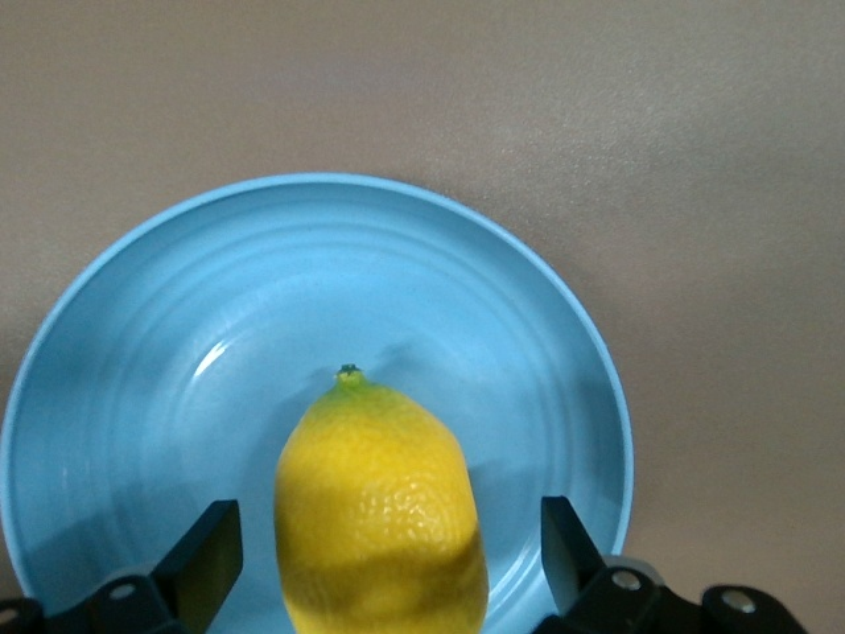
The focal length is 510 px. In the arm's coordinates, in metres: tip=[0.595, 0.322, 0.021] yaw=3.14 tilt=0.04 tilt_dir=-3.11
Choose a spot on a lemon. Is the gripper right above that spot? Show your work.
Lemon: pixel (376, 515)
Going straight down, the gripper lands at: (392, 505)
Offset right in the image ≈ -0.003 m
Offset up in the image ≈ 0.017 m
Image right, in the arm's axes = (cos(yaw), sin(yaw)) = (cos(3.14), sin(3.14)) = (-1.000, 0.002)
Image up, in the arm's axes = (-sin(yaw), cos(yaw)) = (-0.002, -1.000)
Move = offset right · image right + offset up · image up = -0.003 · (-1.000, 0.002) + 0.017 · (-0.002, -1.000) = (0.003, -0.017) m
Target = tip + move = (0.595, 0.322) + (0.003, -0.017) = (0.598, 0.305) m
Length of the move = √(0.003² + (-0.017)²) = 0.017 m
Lined up (within 0.02 m)? 0.017 < 0.02, so yes
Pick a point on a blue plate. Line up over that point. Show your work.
Blue plate: pixel (264, 317)
Going straight down, the gripper lands at: (392, 505)
Offset right in the image ≈ -0.040 m
Offset up in the image ≈ 0.061 m
Image right, in the arm's axes = (cos(yaw), sin(yaw)) = (cos(3.14), sin(3.14)) = (-1.000, 0.002)
Image up, in the arm's axes = (-sin(yaw), cos(yaw)) = (-0.002, -1.000)
Move = offset right · image right + offset up · image up = -0.040 · (-1.000, 0.002) + 0.061 · (-0.002, -1.000) = (0.040, -0.061) m
Target = tip + move = (0.595, 0.322) + (0.040, -0.061) = (0.635, 0.261) m
Length of the move = √(0.040² + (-0.061)²) = 0.073 m
Already lined up (within 0.02 m)? 0.073 ≥ 0.02, so no
